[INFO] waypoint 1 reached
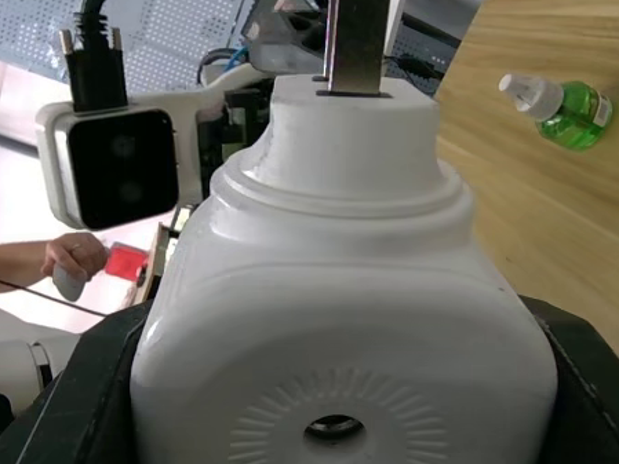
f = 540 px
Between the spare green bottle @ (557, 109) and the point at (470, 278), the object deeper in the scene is the spare green bottle @ (557, 109).
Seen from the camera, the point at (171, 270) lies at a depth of 76 millimetres.
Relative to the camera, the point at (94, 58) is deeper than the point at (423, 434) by 123 millimetres.
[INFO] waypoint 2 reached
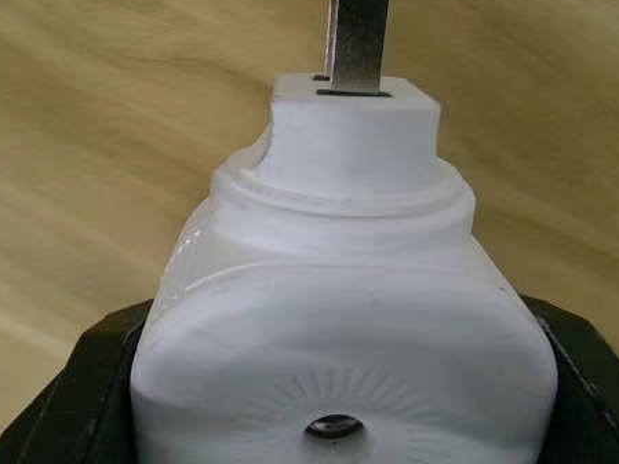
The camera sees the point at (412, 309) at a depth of 64 millimetres.
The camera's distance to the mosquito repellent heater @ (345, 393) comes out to 68 millimetres.
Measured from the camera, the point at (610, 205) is 127 millimetres away.
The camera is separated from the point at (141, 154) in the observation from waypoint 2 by 121 millimetres.
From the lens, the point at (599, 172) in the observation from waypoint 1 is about 403 millimetres away.
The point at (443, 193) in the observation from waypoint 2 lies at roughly 71 millimetres from the camera.
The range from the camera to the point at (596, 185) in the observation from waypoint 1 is 401 millimetres.
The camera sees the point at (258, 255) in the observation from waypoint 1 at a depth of 67 millimetres.
